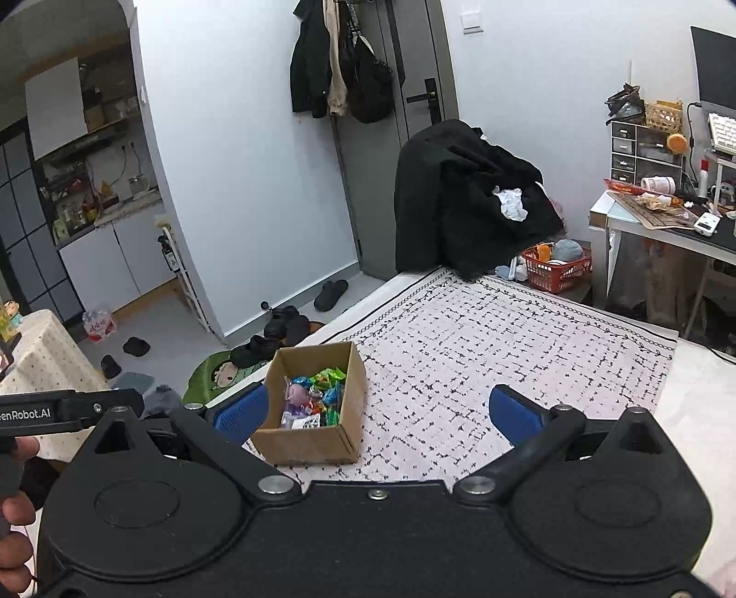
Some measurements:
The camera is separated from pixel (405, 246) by 0.9 m.
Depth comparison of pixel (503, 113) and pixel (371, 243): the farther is pixel (371, 243).
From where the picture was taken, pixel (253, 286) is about 1.7 m away.
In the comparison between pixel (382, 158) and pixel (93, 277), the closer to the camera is pixel (382, 158).
